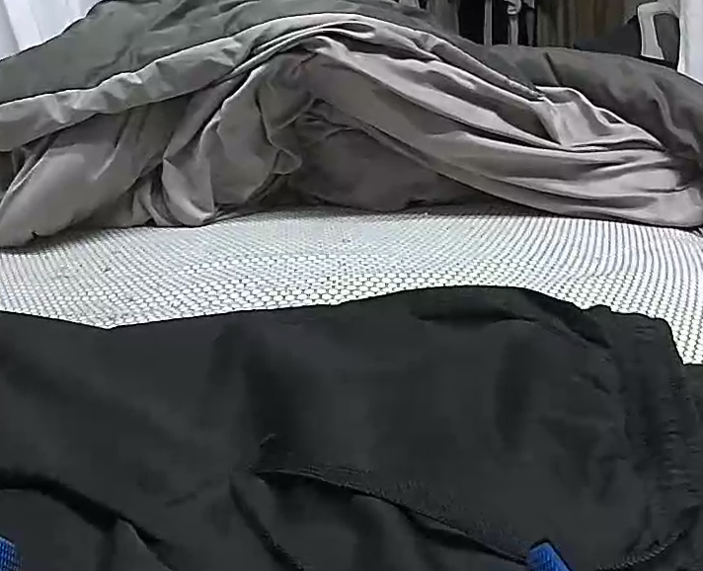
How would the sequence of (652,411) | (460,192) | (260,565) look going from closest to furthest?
(260,565)
(652,411)
(460,192)

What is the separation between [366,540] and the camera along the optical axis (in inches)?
7.85

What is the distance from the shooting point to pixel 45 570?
0.617 feet

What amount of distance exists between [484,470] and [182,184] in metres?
0.587

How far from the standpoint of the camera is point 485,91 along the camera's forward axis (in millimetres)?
658

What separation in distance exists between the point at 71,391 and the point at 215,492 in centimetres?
15.0

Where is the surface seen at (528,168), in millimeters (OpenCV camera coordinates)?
(209, -139, 686)

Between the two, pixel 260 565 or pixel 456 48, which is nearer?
pixel 260 565

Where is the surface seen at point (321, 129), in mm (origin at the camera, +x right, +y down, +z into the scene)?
(-33, -189, 726)

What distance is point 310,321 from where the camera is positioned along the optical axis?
1.306 ft

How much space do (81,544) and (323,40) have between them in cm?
56.7

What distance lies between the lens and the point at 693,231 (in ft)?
2.250

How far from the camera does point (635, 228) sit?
682 mm

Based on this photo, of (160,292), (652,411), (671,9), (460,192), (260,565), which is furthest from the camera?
(671,9)

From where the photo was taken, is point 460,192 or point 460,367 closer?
point 460,367

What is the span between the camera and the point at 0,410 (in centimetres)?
31.4

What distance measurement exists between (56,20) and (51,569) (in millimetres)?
1765

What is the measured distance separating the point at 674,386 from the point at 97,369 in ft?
1.122

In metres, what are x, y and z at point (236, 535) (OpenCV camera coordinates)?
(-0.041, 0.091, 0.207)

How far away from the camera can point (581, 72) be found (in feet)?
2.456

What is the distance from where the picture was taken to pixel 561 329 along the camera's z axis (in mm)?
350

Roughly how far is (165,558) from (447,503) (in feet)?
0.350

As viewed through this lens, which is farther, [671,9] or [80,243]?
[671,9]
